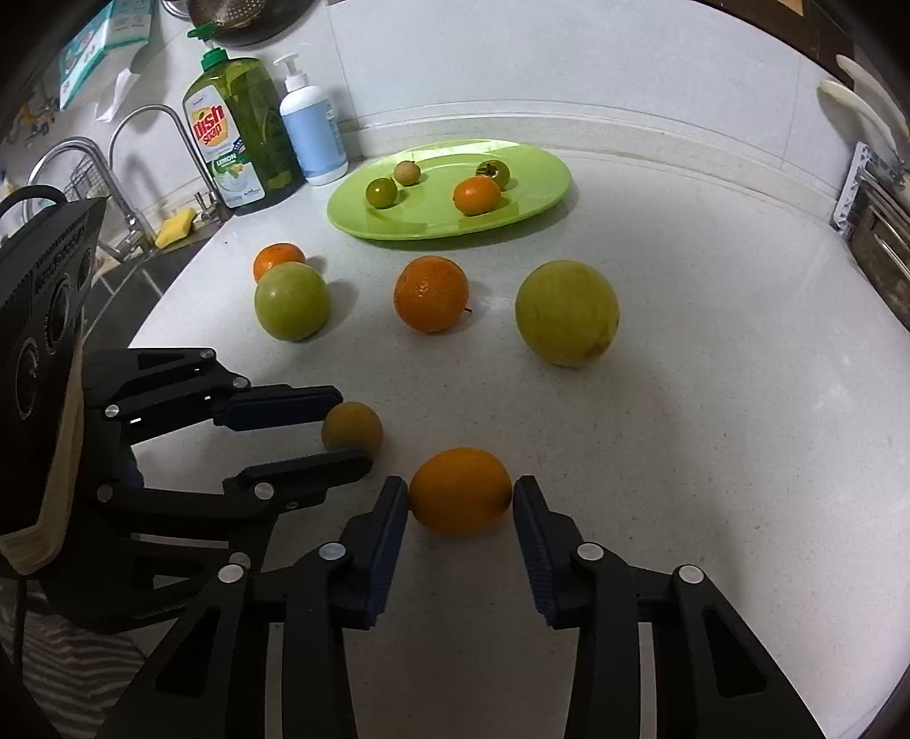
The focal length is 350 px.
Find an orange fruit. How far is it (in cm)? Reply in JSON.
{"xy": [459, 491], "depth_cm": 11.3}
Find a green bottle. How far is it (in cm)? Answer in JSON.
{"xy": [238, 150], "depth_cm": 27.7}
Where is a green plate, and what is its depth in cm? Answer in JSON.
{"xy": [425, 211], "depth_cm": 26.4}
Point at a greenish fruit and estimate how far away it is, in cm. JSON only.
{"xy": [567, 306], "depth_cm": 13.8}
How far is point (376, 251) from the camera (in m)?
0.25
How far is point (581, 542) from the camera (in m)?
0.08
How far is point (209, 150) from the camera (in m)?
0.27
